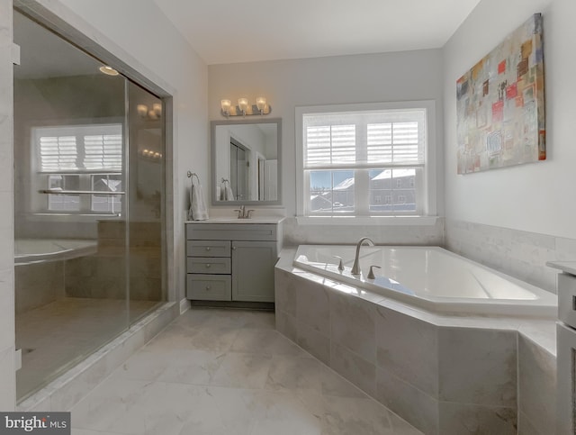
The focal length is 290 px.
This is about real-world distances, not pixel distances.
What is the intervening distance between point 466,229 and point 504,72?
1.26 metres

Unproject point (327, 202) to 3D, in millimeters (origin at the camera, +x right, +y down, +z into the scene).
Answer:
(446, -174, 3275)

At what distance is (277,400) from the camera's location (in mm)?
1479

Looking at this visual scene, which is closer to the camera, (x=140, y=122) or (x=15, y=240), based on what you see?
(x=15, y=240)

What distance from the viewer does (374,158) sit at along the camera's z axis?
319 centimetres

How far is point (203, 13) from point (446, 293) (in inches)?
118

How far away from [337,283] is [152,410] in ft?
3.90

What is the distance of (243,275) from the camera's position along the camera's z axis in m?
2.74

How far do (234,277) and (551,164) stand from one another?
8.07ft

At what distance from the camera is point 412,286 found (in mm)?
2441

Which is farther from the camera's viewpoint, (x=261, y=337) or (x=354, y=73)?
(x=354, y=73)

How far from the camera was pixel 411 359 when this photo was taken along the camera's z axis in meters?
1.31

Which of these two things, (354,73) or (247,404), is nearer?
(247,404)

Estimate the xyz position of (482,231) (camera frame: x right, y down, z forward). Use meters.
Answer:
(1.57, 0.12, 2.32)

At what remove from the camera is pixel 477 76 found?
7.54ft

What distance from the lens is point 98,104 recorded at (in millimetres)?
1852

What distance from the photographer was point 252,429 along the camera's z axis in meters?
1.30

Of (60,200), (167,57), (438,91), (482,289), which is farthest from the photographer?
(438,91)

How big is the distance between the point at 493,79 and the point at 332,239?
1.91 m

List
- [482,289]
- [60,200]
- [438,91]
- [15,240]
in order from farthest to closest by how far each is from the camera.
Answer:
[438,91] > [482,289] > [60,200] > [15,240]

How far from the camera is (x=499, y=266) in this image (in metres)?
2.11

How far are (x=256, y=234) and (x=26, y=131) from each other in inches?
69.2

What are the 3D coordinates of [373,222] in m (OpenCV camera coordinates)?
(0.92, 0.05, 3.11)
